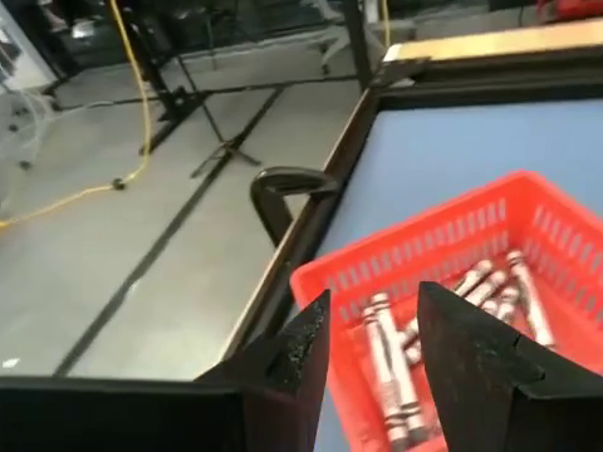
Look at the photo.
Prompt: For this image, determine the depth of the point at (191, 127). Answer in a sentence.
Response: The point at (191, 127) lies at roughly 8.6 ft from the camera.

Prompt: Which sits further from the lens, the point at (331, 45) or the point at (449, 242)? Answer in a sentence.
Response: In terms of distance to the camera, between the point at (449, 242) and the point at (331, 45) the larger belongs to the point at (331, 45).

Prompt: How far does the camera sit from the point at (309, 26)? Answer in a sentence.
Response: The depth of the point at (309, 26) is 10.5 ft.

Prompt: which is nearer, the point at (474, 217) or the point at (596, 64)
Answer in a sentence.
Response: For the point at (474, 217) versus the point at (596, 64), closer to the camera is the point at (474, 217).

Prompt: What's the range from the camera to the point at (243, 23)? Answer in a sentence.
Response: The distance from the camera to the point at (243, 23) is 11.0 ft.

